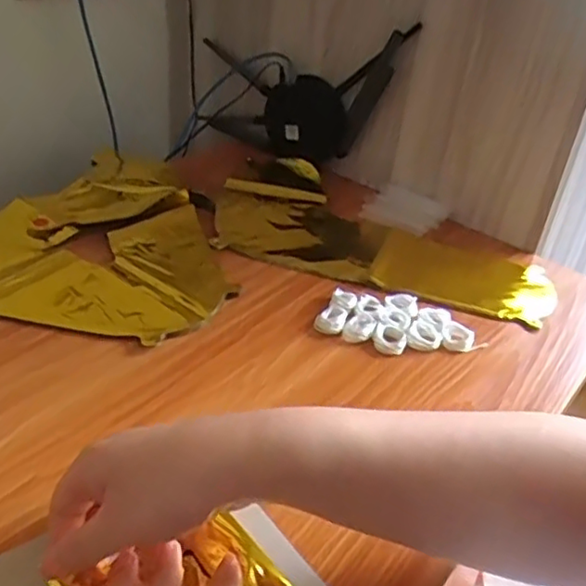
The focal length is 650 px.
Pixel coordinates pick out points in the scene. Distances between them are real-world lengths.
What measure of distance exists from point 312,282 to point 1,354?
0.285 m

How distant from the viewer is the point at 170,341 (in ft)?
1.744

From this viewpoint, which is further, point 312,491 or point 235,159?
point 235,159

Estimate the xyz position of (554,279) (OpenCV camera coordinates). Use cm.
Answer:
(27.3, -1.4, 68.2)

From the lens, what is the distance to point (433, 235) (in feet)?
2.400

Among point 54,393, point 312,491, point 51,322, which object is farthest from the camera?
point 51,322

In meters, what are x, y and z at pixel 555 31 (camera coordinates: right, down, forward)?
(0.360, -0.359, 0.893)

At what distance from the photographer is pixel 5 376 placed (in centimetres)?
48.6

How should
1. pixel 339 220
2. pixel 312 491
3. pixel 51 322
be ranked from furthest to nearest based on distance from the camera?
pixel 339 220
pixel 51 322
pixel 312 491

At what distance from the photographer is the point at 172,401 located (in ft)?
1.565

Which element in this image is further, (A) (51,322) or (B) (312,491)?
(A) (51,322)

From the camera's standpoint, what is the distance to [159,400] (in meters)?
0.475

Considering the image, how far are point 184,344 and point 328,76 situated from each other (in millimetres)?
422

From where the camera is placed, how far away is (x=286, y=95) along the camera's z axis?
0.837 m

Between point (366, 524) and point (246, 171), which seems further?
point (246, 171)

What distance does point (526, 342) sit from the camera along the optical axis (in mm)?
598

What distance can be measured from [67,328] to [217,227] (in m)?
0.216

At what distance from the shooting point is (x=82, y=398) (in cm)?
46.8

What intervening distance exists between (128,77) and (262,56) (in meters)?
0.215

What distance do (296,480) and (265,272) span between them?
1.123 ft

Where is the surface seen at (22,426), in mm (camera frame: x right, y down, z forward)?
(-186, 92, 444)

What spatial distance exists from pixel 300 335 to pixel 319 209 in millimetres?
229

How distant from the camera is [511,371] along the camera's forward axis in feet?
1.861
